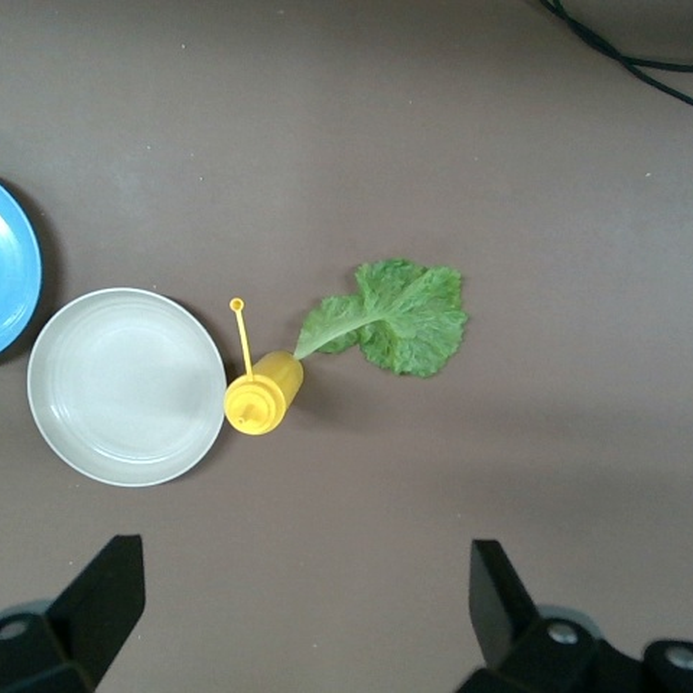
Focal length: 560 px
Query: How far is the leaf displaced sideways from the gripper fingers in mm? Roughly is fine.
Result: Right: 68 mm.
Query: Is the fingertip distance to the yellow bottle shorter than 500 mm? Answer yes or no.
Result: Yes.
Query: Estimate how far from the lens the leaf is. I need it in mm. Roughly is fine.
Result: 538 mm.
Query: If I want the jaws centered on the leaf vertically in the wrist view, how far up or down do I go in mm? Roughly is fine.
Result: Up: 47 mm.
